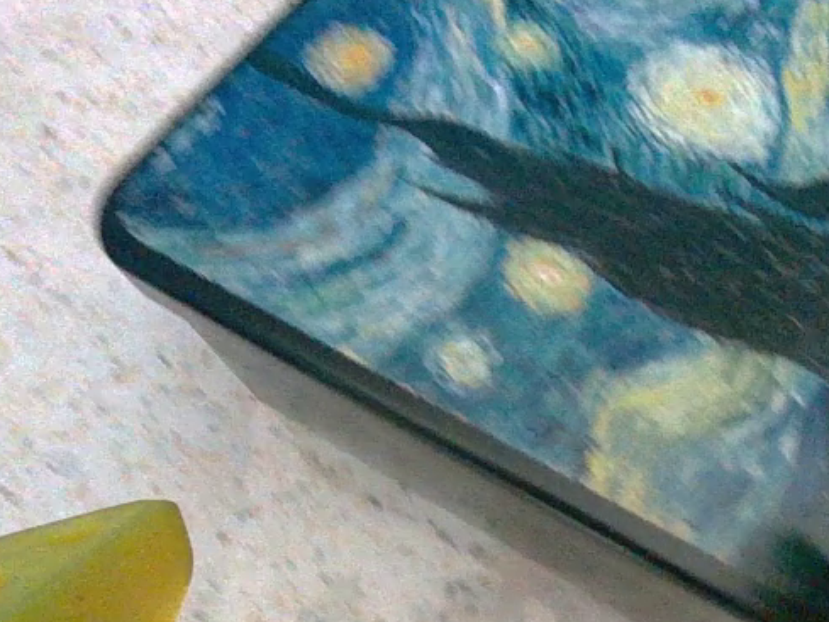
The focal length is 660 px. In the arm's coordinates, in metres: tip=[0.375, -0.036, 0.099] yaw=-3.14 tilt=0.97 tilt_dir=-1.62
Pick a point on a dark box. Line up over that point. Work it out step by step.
Dark box: pixel (636, 234)
Where the gripper would land: (486, 592)
Error right in the picture ≈ 0.023 m
Error up in the picture ≈ 0.054 m
Picture right, in the arm's axes = (cos(yaw), sin(yaw)) = (cos(-3.14), sin(-3.14)) = (-1.000, -0.002)
Picture up, in the arm's axes = (-sin(yaw), cos(yaw)) = (0.002, -1.000)
Move = error right * picture right + error up * picture up = 0.023 * (-1.000, -0.002) + 0.054 * (0.002, -1.000) = (-0.023, -0.054) m
Goal = tip + move = (0.375, -0.036) + (-0.023, -0.054) = (0.352, -0.090) m
Distance to move = sqrt((-0.023)^2 + (-0.054)^2) = 0.059 m
Lined up before moving (within 0.02 m)? 0.059 >= 0.02, so no
